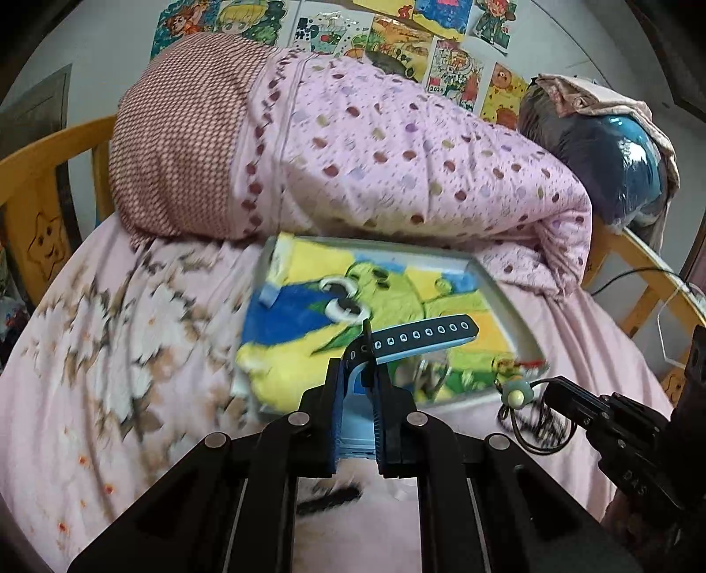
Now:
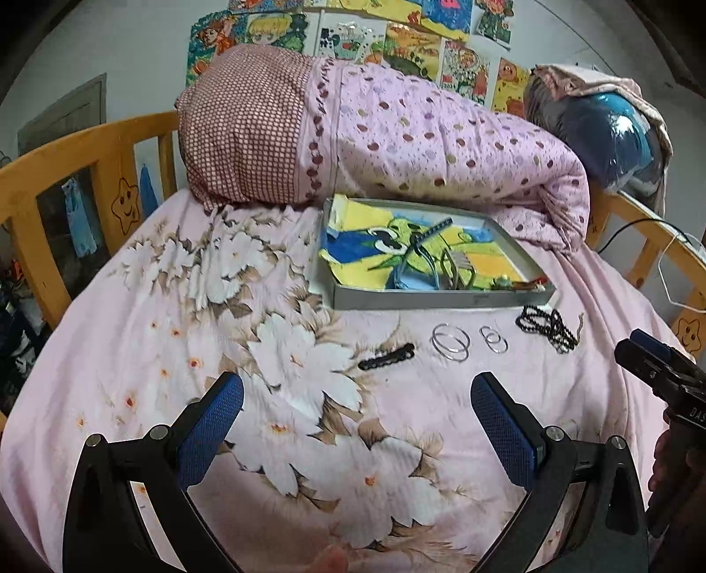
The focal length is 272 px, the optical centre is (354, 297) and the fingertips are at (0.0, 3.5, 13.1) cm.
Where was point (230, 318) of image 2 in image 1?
[136, 441]
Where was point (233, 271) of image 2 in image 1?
[146, 352]
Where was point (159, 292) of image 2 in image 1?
[67, 382]
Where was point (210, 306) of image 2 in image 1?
[115, 414]
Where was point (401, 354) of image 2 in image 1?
[345, 496]
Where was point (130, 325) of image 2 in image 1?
[44, 426]
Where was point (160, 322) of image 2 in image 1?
[70, 429]
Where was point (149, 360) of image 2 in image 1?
[66, 480]
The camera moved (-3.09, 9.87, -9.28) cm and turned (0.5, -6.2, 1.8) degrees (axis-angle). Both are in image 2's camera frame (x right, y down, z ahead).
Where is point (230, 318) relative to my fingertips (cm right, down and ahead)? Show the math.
Same point in image 1: (136, 441)
Lens distortion: too large to triangulate
Estimated depth ≈ 24.6 cm
Right of the camera ≈ -12.1 cm
Down from the camera ≈ 2.1 cm
Offset = (right, down, depth) − fingertips = (-12.1, 2.1, 24.6) − (0.0, 3.5, 13.1) = (-12.1, -1.4, 11.5) cm
Between the fingers? no
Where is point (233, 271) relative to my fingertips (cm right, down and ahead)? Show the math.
Same point in image 1: (146, 352)
Lens distortion: too large to triangulate
Estimated depth ≈ 32.5 cm
Right of the camera ≈ -15.7 cm
Down from the camera ≈ -3.3 cm
Offset = (right, down, depth) − fingertips = (-15.7, -3.3, 32.5) − (0.0, 3.5, 13.1) = (-15.7, -6.8, 19.4) cm
Between the fingers? no
